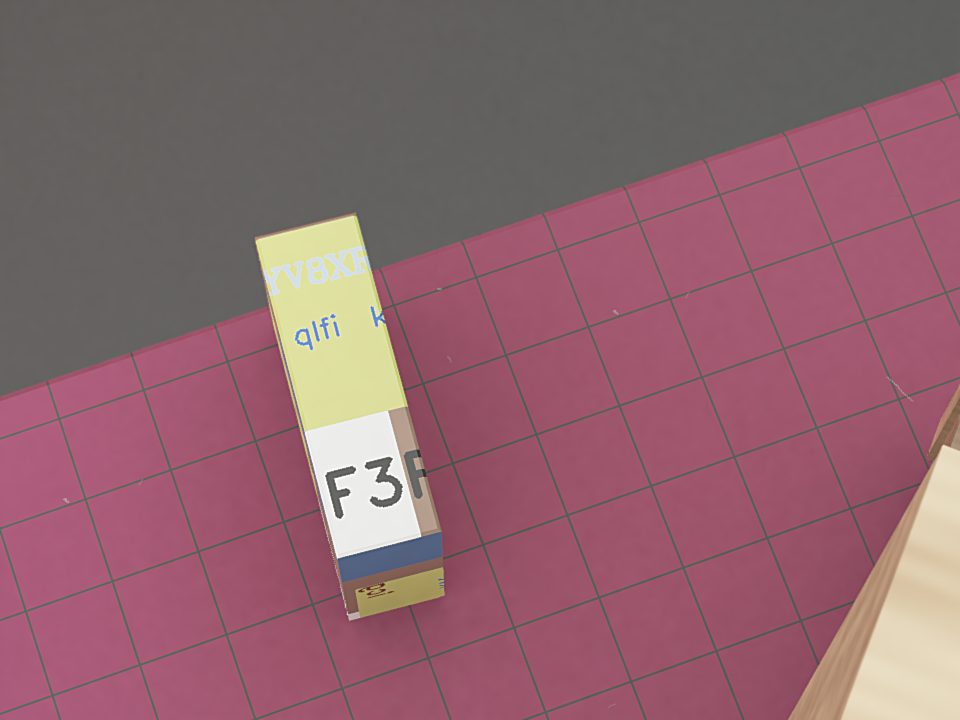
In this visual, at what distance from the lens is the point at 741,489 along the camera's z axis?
760 millimetres

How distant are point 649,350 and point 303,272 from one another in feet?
0.381

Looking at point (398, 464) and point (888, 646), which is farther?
point (398, 464)

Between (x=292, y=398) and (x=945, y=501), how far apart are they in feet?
1.550

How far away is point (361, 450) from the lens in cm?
69.0

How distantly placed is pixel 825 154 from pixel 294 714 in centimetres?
22.0

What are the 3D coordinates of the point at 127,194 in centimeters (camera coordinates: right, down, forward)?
(-22.8, -10.7, 179.4)

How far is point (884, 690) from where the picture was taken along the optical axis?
0.293 m

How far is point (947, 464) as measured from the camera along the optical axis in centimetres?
30.1

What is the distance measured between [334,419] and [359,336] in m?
0.023

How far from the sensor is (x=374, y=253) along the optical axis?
1.781m

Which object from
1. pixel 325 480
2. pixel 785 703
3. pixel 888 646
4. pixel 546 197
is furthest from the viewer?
pixel 546 197

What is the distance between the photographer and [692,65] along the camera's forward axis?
182.3cm

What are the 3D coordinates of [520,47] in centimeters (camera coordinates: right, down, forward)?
(2.7, -20.6, 182.7)

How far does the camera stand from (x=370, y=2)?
1.837 m

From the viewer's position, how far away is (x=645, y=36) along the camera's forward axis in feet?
6.002

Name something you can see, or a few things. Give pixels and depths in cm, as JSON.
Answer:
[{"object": "box", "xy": [353, 416], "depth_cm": 69.3}]

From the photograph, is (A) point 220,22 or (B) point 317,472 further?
(A) point 220,22
